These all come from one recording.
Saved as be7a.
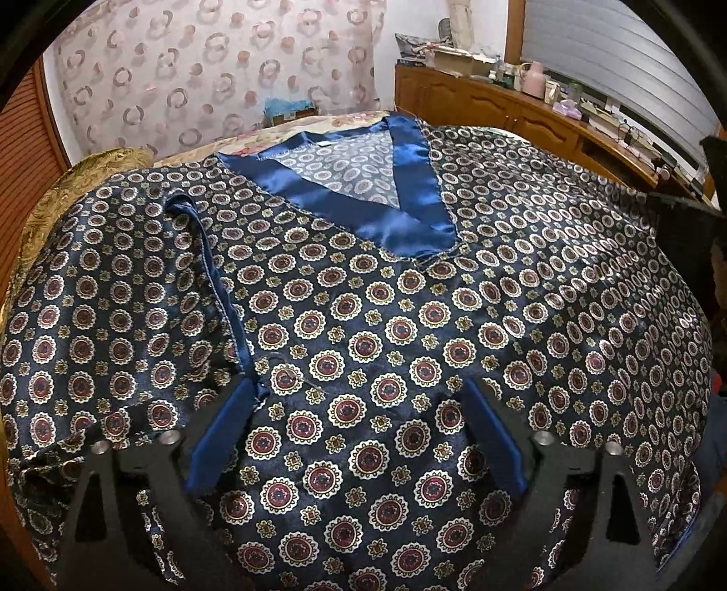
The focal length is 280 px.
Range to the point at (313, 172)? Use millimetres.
223 millimeters

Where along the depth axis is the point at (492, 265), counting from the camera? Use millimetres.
158 millimeters

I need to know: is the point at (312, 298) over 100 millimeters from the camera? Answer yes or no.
yes

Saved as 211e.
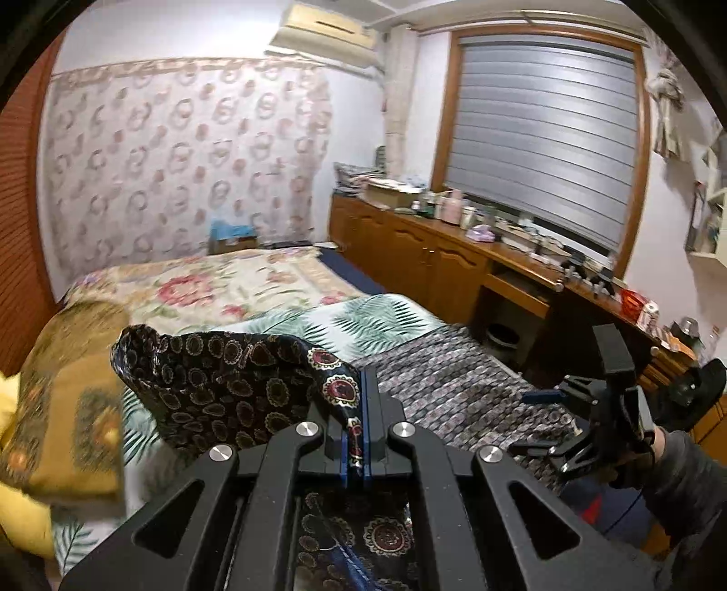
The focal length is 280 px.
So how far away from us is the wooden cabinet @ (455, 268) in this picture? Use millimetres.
1459 millimeters

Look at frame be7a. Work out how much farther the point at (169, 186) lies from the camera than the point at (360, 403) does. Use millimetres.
74 millimeters

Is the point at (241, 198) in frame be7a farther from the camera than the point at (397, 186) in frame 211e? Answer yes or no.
no

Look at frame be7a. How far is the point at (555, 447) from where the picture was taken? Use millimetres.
61 millimeters

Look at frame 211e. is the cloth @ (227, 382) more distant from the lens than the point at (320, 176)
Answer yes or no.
no

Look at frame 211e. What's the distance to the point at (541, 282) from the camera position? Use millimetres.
1089 millimeters

